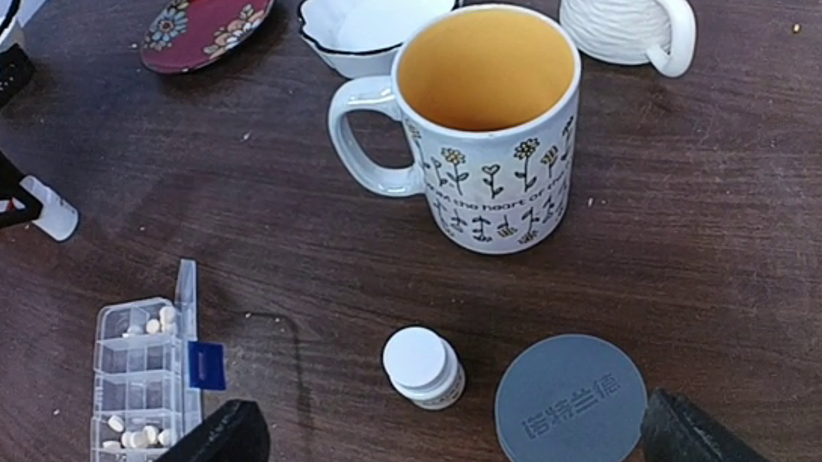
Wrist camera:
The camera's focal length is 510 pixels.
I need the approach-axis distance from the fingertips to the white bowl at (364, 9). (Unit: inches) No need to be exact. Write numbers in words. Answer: Sixteen inches
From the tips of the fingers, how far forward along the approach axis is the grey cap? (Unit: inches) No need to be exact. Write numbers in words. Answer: Two inches
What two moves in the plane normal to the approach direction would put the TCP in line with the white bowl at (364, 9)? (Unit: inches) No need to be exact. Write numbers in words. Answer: Three inches to the left / one inch up
